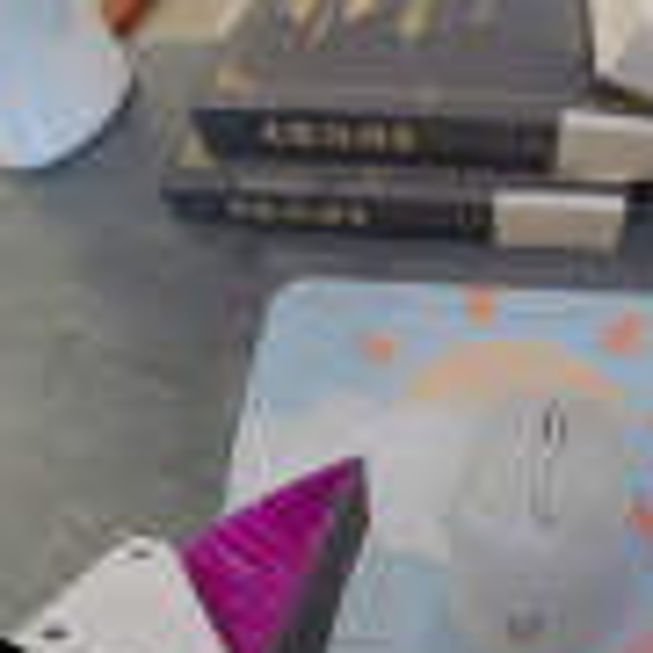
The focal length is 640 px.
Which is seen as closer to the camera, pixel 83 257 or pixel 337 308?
pixel 337 308

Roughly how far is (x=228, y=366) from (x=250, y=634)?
0.21 m

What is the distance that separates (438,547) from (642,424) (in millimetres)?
98

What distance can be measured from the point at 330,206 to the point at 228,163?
0.198ft

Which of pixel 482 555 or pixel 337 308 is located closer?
pixel 482 555

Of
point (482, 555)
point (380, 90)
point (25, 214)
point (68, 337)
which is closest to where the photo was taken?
point (482, 555)

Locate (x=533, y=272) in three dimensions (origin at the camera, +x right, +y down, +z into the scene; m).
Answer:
(0.097, -0.025, 0.287)

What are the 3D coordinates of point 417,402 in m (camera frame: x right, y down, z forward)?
(0.037, 0.033, 0.268)

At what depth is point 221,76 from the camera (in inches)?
12.05

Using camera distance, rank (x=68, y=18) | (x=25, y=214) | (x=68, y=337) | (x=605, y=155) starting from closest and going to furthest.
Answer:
(x=605, y=155)
(x=68, y=337)
(x=68, y=18)
(x=25, y=214)

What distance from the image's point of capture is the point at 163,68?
17.33 inches

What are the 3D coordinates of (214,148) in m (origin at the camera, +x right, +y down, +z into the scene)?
(-0.061, -0.088, 0.318)

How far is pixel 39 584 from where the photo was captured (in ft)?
0.86

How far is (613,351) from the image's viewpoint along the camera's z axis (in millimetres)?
257

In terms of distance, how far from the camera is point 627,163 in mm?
258

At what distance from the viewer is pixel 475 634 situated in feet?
0.66

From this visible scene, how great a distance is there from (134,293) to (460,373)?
0.18 metres

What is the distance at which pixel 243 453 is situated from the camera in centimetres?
27.3

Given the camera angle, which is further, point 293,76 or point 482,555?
point 293,76

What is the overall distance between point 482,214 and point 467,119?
1.81 inches

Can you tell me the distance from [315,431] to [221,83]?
0.572ft

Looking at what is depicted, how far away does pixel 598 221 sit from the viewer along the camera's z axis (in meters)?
0.27

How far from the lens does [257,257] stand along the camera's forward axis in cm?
32.8
